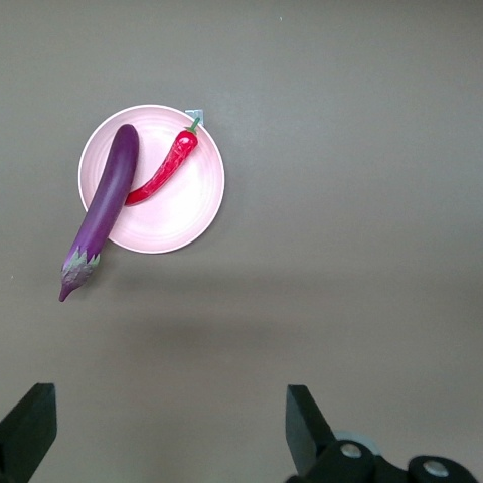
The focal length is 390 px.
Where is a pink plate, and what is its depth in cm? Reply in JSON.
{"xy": [194, 216], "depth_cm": 53.8}
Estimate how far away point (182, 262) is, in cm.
56.0
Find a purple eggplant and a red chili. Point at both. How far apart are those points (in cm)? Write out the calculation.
Purple eggplant: pixel (104, 207), depth ~ 49.4 cm
Red chili: pixel (164, 171), depth ~ 51.8 cm
Gap in the image plane ~ 9.0 cm
Depth gap = 51.8 - 49.4 = 2.4 cm
Distance = sqrt(gap in the image plane**2 + depth gap**2) = sqrt(9.0**2 + 2.4**2) = 9.3 cm
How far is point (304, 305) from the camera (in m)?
0.560
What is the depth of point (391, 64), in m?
0.512
